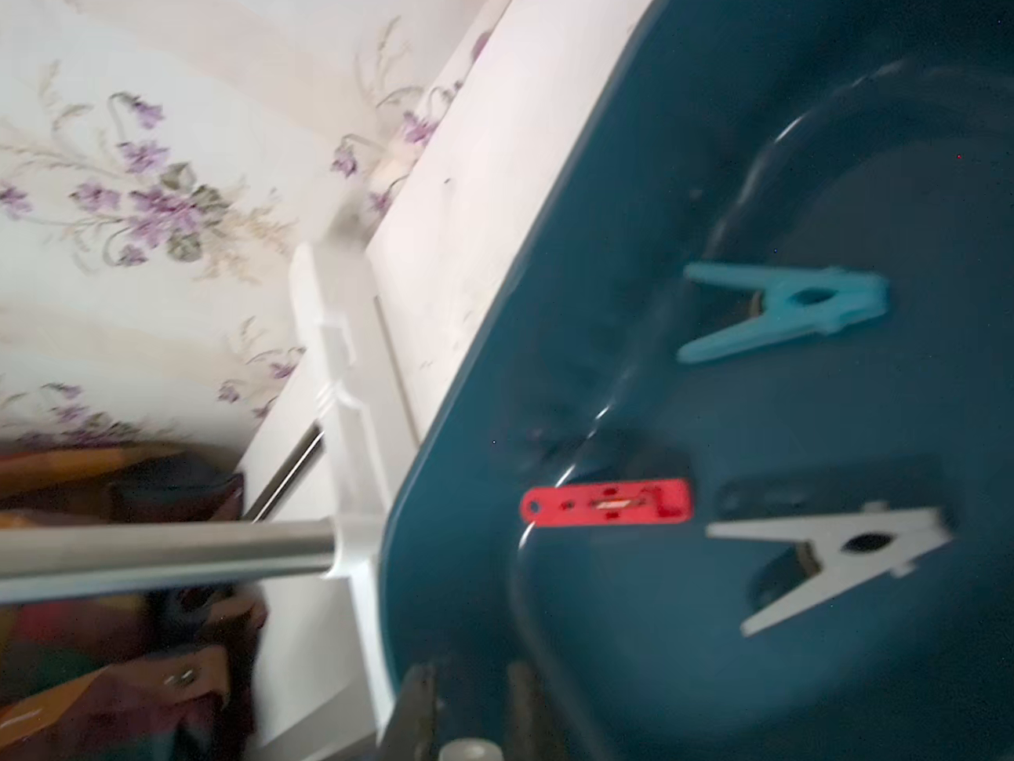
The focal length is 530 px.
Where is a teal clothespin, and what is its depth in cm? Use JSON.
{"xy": [811, 300], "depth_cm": 15.0}
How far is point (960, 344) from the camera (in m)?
0.130
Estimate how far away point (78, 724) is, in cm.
33.2
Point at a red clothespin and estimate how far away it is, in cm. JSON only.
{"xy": [601, 503], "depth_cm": 18.1}
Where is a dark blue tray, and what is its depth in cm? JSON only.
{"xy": [921, 104], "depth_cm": 13.8}
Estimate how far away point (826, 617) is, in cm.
14.5
